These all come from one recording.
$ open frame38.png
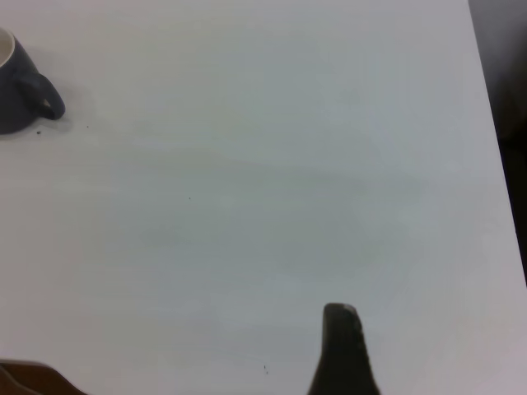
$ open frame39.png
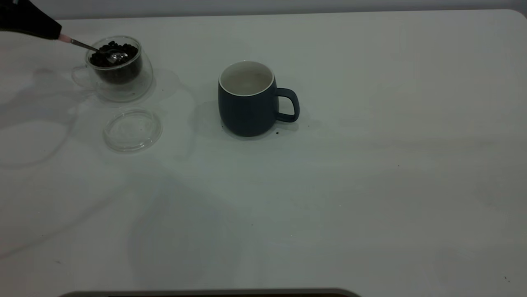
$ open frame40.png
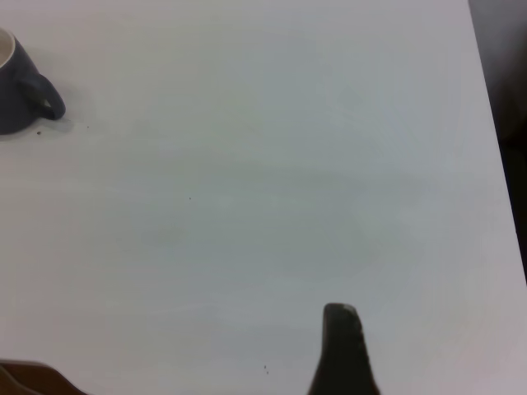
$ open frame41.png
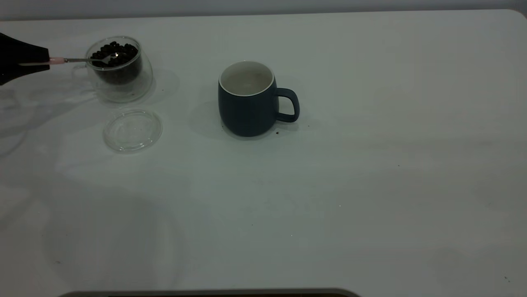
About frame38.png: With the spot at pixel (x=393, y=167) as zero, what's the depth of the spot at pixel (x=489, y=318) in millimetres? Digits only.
-79
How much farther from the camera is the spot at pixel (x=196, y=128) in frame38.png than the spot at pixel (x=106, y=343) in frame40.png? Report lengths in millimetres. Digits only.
119
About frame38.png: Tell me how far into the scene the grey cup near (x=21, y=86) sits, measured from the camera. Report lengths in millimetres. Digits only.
509
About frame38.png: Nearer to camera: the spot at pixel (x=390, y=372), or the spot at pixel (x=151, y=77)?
spot at pixel (x=390, y=372)
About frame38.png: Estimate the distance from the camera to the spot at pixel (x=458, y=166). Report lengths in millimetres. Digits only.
558
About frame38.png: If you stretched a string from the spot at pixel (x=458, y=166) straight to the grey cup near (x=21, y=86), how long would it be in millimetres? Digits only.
469
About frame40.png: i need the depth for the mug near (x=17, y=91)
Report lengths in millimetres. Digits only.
512
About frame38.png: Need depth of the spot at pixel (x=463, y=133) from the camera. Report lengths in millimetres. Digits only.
581
